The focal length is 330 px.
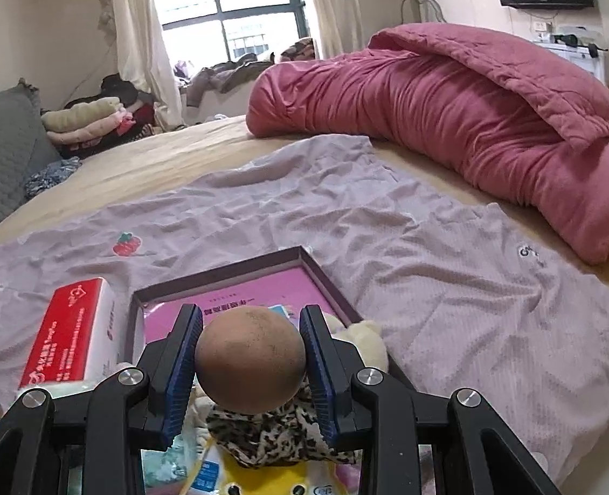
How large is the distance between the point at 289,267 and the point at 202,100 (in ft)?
9.023

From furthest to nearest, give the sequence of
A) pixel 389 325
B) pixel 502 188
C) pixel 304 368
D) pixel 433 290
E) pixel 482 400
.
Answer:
pixel 502 188 → pixel 433 290 → pixel 389 325 → pixel 304 368 → pixel 482 400

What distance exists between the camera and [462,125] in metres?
0.549

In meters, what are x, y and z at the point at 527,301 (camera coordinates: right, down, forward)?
(0.243, 0.060, 0.298)

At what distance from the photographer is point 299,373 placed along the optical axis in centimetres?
10.2

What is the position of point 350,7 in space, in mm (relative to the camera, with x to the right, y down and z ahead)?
(538, -2294, 2611)

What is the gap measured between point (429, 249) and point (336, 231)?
0.144m

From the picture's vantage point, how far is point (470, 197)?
567 mm

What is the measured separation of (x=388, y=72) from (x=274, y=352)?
851 millimetres

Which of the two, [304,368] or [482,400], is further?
[304,368]

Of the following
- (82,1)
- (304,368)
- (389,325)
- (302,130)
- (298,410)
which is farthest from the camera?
(82,1)

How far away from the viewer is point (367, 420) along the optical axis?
7.2 cm

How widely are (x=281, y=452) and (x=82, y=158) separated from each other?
2.058 m

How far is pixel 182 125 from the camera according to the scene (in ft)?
7.655

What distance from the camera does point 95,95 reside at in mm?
2192

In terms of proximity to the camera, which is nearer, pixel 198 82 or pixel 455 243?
pixel 455 243

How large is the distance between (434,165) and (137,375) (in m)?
0.769

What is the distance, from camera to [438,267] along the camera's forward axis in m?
0.371

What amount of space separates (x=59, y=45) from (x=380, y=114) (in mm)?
2854

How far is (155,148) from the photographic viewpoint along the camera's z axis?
1.384 metres

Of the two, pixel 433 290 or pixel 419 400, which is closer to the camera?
pixel 419 400

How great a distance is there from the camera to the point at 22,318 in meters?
0.386

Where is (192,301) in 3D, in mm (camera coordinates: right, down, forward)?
(-137, 68, 392)
